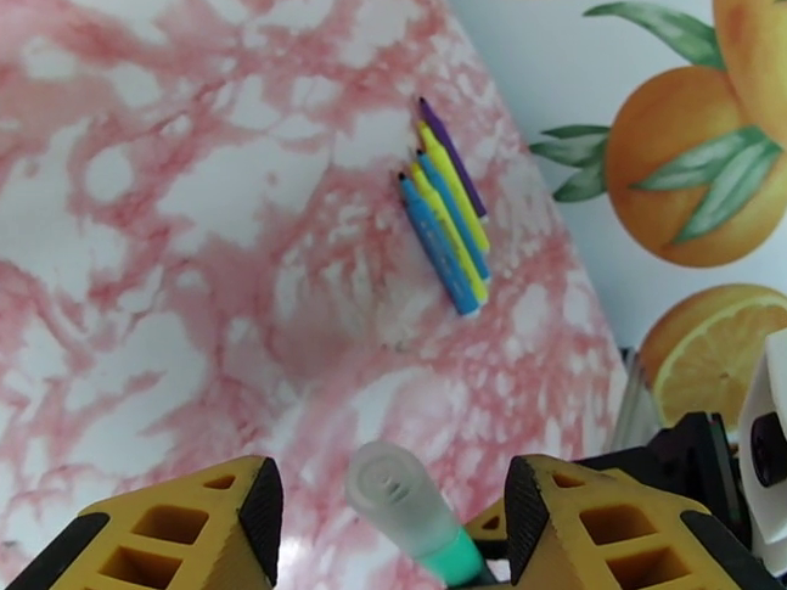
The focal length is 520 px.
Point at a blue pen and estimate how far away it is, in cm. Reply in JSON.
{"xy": [429, 234], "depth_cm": 38.4}
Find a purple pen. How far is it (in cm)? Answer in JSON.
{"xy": [429, 116], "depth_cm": 43.9}
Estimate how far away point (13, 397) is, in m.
0.156
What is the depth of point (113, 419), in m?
0.187
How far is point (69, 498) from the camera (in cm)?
15.7
